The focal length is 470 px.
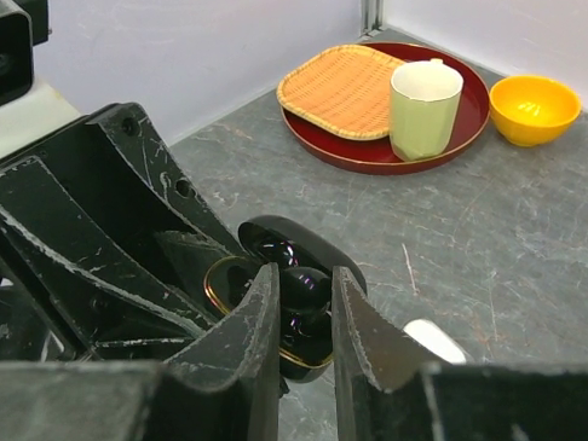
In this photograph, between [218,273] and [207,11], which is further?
[207,11]

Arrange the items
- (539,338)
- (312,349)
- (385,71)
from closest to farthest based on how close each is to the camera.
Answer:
(312,349) → (539,338) → (385,71)

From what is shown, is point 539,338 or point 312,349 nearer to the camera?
point 312,349

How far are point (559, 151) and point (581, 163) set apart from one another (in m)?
0.032

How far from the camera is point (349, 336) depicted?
3.58 inches

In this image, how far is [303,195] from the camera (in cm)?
59.8

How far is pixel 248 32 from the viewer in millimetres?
756

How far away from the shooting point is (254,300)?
11.4cm

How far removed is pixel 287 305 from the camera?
153 mm

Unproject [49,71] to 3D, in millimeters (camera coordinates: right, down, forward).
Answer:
(-304, -185, 594)

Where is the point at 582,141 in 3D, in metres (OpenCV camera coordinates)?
(0.390, -0.106, 0.617)

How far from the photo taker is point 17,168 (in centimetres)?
16.2

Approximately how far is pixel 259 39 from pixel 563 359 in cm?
63.3

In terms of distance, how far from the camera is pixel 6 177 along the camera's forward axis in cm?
15.9

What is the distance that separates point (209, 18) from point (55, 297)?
613 millimetres

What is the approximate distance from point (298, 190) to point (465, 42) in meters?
0.439

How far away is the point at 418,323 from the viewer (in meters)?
0.445

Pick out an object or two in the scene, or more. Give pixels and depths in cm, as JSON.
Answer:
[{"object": "red tray", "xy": [370, 152], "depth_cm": 62.2}]
